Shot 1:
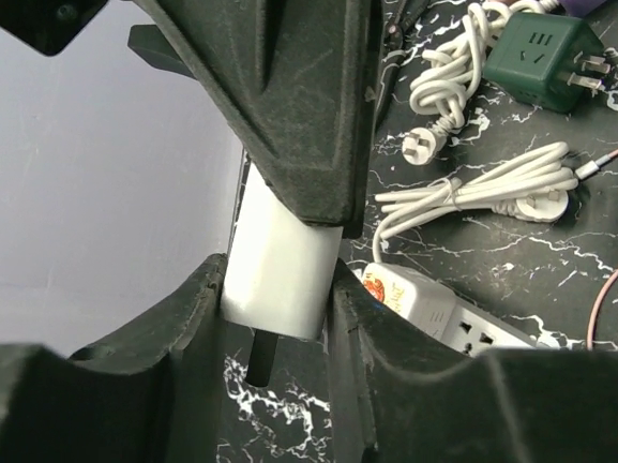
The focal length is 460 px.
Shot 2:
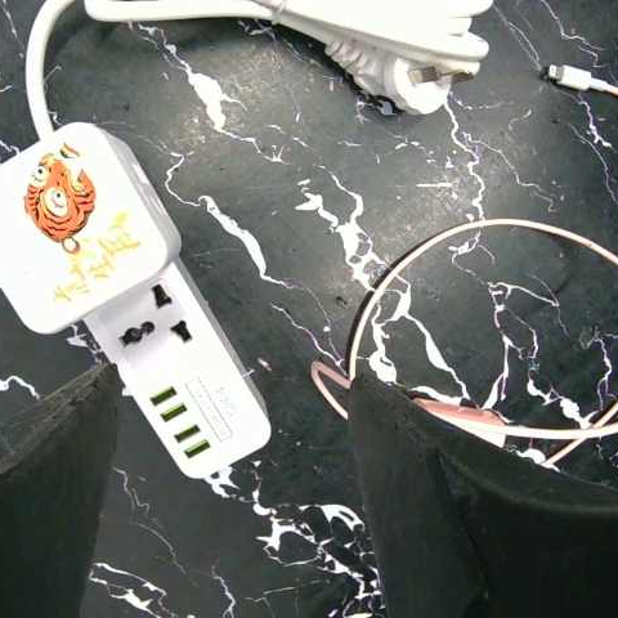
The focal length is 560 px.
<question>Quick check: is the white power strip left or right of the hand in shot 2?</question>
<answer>left</answer>
